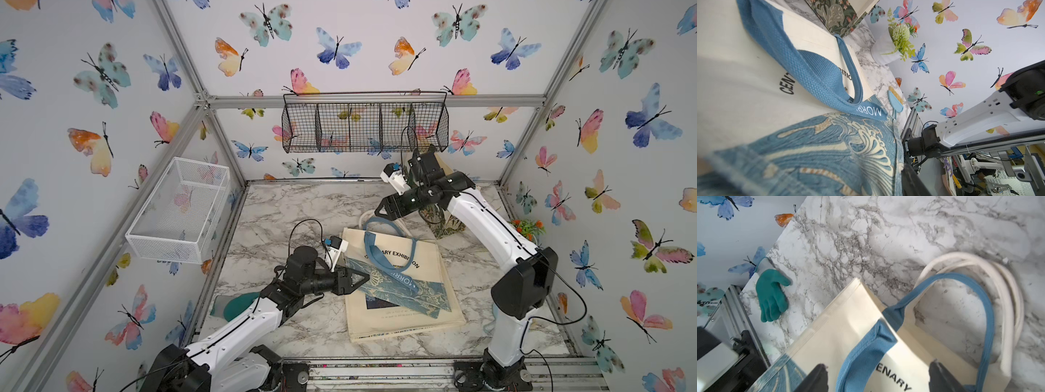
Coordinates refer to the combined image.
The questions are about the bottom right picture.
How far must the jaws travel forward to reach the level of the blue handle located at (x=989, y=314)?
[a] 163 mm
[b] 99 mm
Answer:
[a] 163 mm
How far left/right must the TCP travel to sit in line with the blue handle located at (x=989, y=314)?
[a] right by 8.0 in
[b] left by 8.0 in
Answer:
[a] right by 8.0 in
